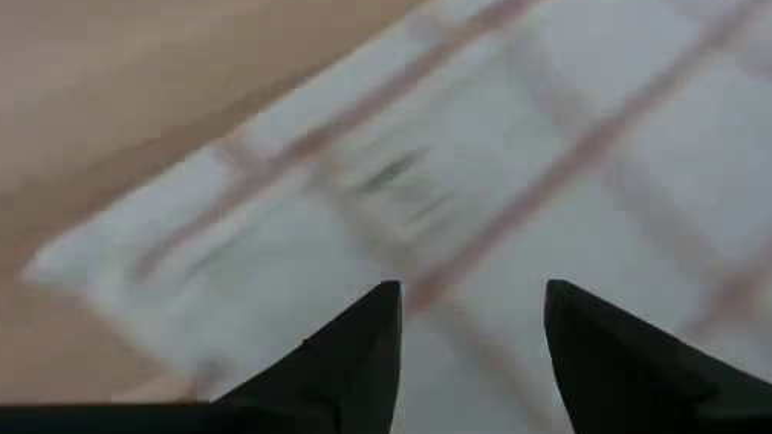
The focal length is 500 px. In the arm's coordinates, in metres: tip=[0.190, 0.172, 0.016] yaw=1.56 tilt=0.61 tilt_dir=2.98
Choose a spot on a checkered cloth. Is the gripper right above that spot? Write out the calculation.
Checkered cloth: at (618, 126)
Spot straight below the gripper: (459, 317)
Offset right in the image: about 0.051 m
Offset up in the image: about 0.059 m
Image right, in the arm's axes = (cos(yaw), sin(yaw)) = (cos(1.56), sin(1.56)) = (0.011, 1.000)
Image up, in the arm's axes = (-sin(yaw), cos(yaw)) = (-1.000, 0.011)
Move = offset right * image right + offset up * image up = 0.051 * (0.011, 1.000) + 0.059 * (-1.000, 0.011) = (-0.058, 0.052) m
Target = tip + move = (0.190, 0.172) + (-0.058, 0.052) = (0.132, 0.224) m
Length of the move = sqrt((-0.058)^2 + 0.052^2) = 0.078 m
Lined up (within 0.02 m)? 0.078 >= 0.02, so no
